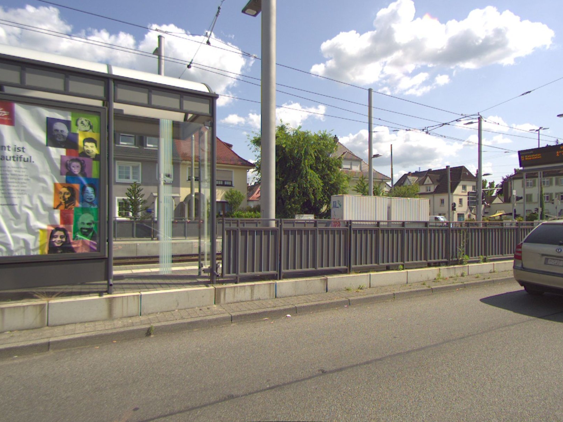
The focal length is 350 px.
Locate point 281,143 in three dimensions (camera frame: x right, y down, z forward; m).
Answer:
(0.01, -5.92, 31.78)

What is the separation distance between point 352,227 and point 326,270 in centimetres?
96

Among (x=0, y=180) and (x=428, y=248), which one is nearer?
(x=0, y=180)

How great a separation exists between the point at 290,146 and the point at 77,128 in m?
27.7

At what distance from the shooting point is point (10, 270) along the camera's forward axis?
13.1ft

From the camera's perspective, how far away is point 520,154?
40.2 feet

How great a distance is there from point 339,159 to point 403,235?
2747 cm

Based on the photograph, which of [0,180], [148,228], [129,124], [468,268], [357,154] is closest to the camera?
[0,180]

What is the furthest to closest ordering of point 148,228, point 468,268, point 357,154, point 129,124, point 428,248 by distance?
point 357,154 → point 148,228 → point 468,268 → point 428,248 → point 129,124

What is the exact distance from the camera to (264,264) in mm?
5579

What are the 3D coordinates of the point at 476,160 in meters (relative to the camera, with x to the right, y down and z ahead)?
(14.95, -3.72, 26.20)

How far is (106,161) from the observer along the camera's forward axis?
4456mm

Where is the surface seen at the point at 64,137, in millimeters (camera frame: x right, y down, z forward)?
(-2649, -863, 4299)

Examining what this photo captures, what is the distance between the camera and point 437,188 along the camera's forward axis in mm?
78374

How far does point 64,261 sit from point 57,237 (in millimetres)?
291

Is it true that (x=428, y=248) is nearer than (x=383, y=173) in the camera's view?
Yes

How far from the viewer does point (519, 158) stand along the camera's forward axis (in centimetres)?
1233

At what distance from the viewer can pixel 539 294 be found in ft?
20.6

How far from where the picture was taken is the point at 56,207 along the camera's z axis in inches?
167

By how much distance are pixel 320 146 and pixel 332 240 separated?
2694 centimetres

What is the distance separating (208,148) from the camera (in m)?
5.16

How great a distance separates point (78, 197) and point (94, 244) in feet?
1.96

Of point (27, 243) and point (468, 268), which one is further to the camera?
point (468, 268)
